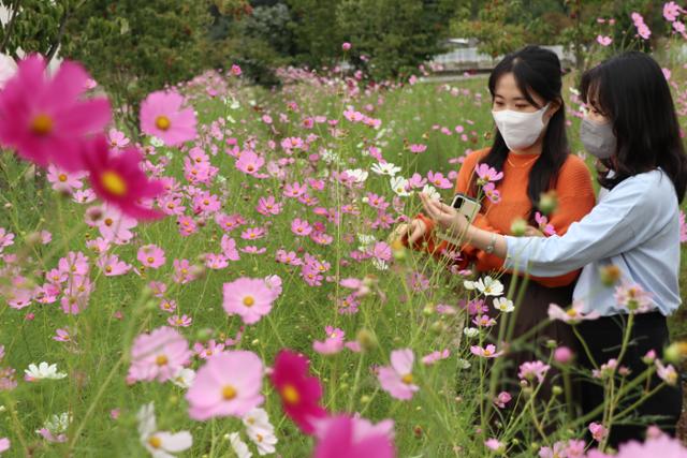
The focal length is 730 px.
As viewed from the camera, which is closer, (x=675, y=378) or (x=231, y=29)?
(x=675, y=378)

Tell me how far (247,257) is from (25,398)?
801 millimetres

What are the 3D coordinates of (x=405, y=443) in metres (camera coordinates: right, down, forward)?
(0.11, 0.39, 1.34)

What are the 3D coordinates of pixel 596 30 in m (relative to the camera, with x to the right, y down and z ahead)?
(2.12, -1.67, 6.16)

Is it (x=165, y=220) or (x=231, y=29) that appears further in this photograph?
(x=231, y=29)

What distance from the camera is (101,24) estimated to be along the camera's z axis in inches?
165

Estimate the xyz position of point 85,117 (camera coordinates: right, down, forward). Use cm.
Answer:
(-19, -8, 55)

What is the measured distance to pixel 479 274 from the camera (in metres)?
2.24

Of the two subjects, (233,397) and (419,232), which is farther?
(419,232)

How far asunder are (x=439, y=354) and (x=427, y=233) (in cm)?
105

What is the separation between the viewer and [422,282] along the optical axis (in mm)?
1801

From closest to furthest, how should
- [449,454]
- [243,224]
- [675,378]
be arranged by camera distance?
[675,378] → [449,454] → [243,224]

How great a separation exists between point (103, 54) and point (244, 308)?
6036 millimetres

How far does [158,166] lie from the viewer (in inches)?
87.7

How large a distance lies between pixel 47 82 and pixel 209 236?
1.68 m

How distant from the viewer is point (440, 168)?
5012mm

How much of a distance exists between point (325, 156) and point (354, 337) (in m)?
0.63

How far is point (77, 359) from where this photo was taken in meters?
1.37

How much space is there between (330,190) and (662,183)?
3.28 feet

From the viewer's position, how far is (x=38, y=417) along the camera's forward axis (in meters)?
1.58

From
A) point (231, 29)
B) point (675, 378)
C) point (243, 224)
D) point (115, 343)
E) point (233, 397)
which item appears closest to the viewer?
point (233, 397)

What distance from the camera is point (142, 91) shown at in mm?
6535

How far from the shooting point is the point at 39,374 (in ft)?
4.32
